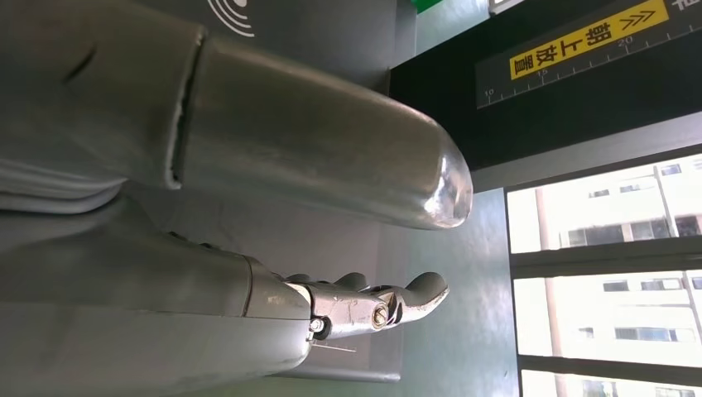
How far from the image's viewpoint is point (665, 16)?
0.19 m

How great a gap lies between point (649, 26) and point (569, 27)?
41 millimetres

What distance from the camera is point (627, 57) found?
194 mm

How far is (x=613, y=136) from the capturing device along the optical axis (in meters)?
0.18

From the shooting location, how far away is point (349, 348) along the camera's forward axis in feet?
0.70

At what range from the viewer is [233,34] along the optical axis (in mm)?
197

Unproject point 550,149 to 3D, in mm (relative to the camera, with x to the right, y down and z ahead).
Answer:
(114, -31, 202)

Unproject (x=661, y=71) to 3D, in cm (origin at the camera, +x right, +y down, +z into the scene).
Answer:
(16.0, -6.8, 18.2)

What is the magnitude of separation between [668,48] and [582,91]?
4.1 centimetres

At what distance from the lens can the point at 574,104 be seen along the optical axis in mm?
203

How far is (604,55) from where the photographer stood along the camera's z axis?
0.666 ft

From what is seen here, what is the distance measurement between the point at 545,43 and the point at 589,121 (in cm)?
6.9

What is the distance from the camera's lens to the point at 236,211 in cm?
17.3

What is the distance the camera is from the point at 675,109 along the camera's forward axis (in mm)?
171

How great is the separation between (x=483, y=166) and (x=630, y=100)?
3.18 inches

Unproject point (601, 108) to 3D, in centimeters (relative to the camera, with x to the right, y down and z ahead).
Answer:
(13.7, -5.2, 19.3)
